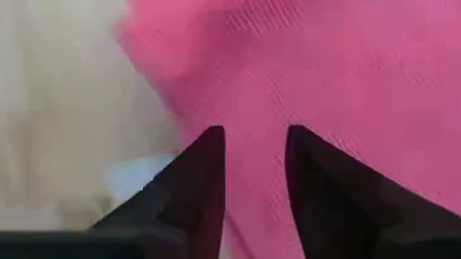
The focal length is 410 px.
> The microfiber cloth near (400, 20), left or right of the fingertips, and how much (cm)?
right by 4.6 centimetres
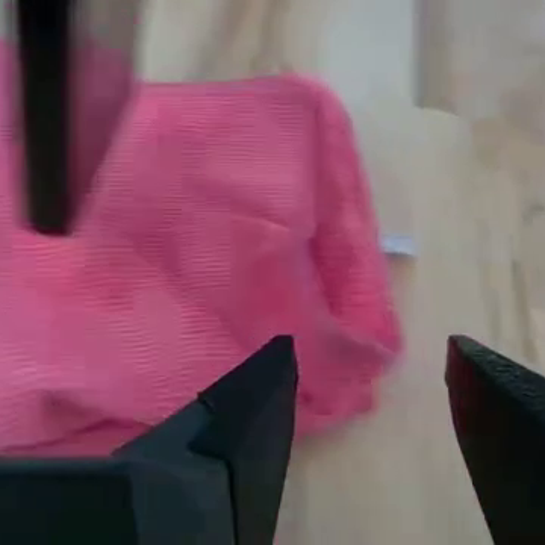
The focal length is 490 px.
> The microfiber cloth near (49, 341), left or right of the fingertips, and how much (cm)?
left by 9.2 centimetres
